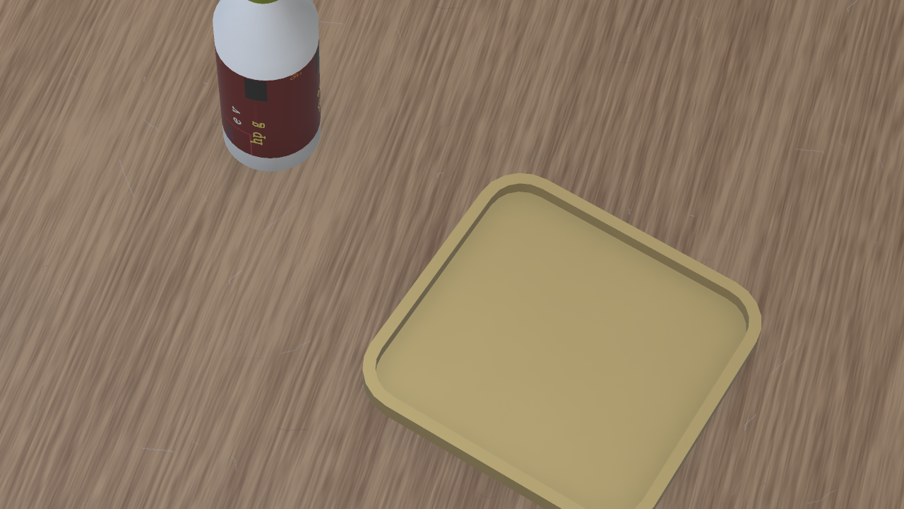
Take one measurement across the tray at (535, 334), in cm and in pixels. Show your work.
Actual span: about 18.6 cm
Endpoints: (424, 269), (702, 432)
Apparent span = sqrt((702 - 424)^2 + (432 - 269)^2) = 322 px
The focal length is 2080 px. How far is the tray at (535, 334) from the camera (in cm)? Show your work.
Distance from the camera = focal length * actual span / apparent span = 2080 * 18.6 / 322 = 120.1 cm
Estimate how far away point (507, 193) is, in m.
1.244
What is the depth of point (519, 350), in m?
1.192
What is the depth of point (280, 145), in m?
1.226
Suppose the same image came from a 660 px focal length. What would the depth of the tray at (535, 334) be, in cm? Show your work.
Distance from the camera = focal length * actual span / apparent span = 660 * 18.6 / 322 = 38.1 cm
